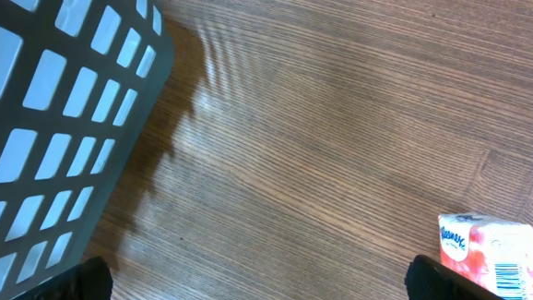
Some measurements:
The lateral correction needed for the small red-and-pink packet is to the right.
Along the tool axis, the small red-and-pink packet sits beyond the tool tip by 6 cm.
